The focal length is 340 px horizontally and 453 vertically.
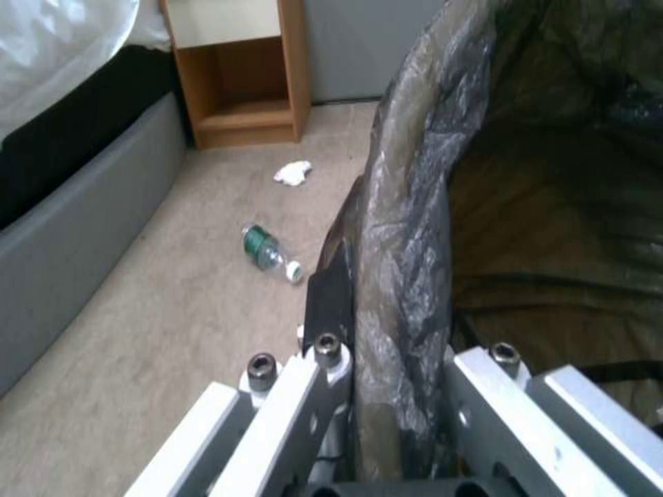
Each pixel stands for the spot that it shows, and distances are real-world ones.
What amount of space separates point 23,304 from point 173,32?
2.579 ft

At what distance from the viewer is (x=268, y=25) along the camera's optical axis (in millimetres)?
1066

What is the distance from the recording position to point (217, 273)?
0.778 meters

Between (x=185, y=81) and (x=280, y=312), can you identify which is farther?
(x=185, y=81)

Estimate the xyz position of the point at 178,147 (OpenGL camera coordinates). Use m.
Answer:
(-0.507, 0.264, -1.130)

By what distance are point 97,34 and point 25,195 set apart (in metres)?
0.312

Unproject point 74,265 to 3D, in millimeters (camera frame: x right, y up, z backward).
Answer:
(-542, -21, -712)

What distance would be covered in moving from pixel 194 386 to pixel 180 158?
0.755m

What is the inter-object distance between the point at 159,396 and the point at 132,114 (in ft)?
2.169

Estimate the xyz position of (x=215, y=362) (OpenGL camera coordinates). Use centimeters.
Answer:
(-20.3, -14.8, -60.4)

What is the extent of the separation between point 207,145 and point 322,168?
1.676 ft

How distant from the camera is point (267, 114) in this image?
1291mm

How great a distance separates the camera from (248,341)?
63.0cm

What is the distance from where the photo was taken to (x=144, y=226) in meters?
0.935

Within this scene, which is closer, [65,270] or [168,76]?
[65,270]

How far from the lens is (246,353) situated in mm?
617

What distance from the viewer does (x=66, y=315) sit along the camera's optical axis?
695 mm

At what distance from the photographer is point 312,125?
1346mm

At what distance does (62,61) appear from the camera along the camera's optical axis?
68.1 centimetres

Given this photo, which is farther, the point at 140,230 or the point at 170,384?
the point at 140,230

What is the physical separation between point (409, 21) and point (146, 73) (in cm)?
95.3

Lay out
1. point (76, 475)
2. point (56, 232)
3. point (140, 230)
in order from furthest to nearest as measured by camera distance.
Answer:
point (140, 230), point (56, 232), point (76, 475)

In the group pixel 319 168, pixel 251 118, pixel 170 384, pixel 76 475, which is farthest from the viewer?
pixel 251 118
